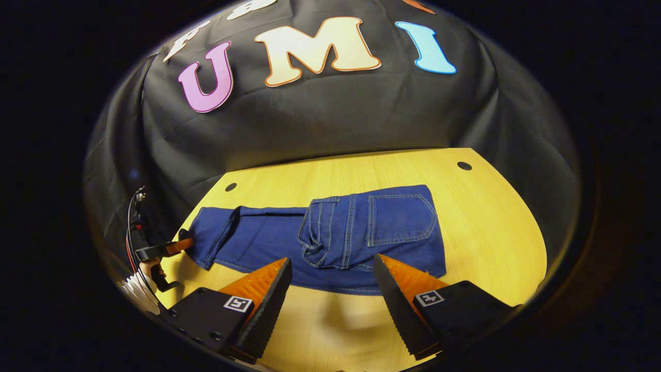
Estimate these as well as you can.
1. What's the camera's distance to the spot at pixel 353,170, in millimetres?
About 548 mm from the camera.
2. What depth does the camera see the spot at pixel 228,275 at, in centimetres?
About 27.7 cm from the camera.
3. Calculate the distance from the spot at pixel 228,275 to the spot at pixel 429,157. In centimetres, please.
roughly 75.0 cm
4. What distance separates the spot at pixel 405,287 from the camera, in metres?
About 0.086 m.
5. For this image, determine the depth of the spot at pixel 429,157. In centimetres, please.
Its depth is about 53.0 cm.
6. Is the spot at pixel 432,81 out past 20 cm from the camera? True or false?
True
